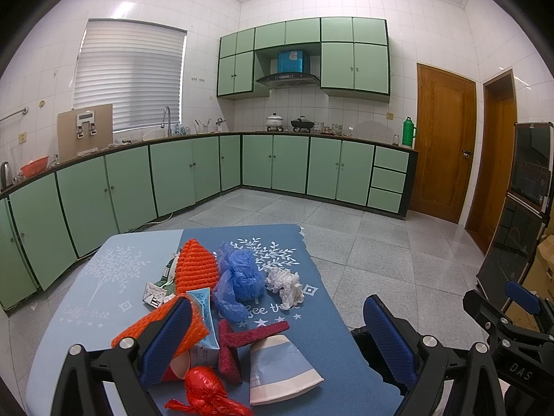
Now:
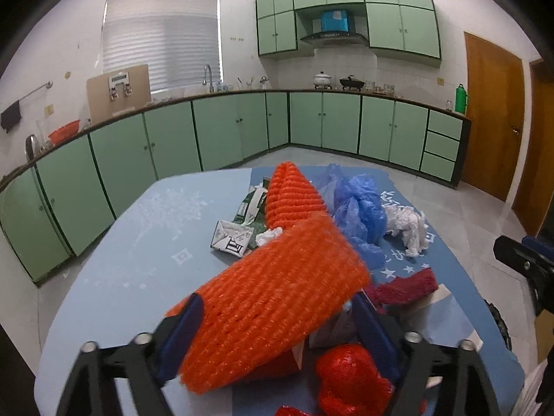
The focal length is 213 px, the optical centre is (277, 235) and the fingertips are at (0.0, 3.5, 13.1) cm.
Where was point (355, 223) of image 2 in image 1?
[223, 291]
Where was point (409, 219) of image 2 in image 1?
[283, 280]
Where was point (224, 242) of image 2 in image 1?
[150, 298]
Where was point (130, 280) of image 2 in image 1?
[92, 320]
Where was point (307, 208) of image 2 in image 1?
[200, 277]
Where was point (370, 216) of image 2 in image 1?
[240, 283]
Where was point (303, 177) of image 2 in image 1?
[203, 251]
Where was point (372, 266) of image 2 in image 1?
[237, 319]
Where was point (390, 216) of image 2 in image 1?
[272, 278]
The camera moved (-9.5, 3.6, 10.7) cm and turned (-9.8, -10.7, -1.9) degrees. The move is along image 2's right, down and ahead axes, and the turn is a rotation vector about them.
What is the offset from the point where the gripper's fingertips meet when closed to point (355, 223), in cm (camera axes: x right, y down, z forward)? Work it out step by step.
In image 1: (223, 291)
Lens distortion: too large to triangulate
Depth ≈ 19.1 cm
Right of the camera ≈ 7.3 cm
Down from the camera ≈ -1.2 cm
Offset = (right, down, depth) − fingertips = (7.3, -1.2, 19.1) − (0.0, 3.5, 13.1) = (7.3, -4.7, 6.0) cm
Is that point where the fingertips would close? no
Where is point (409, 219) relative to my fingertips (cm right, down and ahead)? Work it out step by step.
In image 1: (283, 280)
Lens distortion: too large to triangulate
Depth ≈ 23.1 cm
Right of the camera ≈ 16.6 cm
Down from the camera ≈ -2.1 cm
Offset = (right, down, depth) − fingertips = (16.6, -2.1, 23.1) − (0.0, 3.5, 13.1) = (16.6, -5.6, 10.0) cm
Is that point where the fingertips would close? no
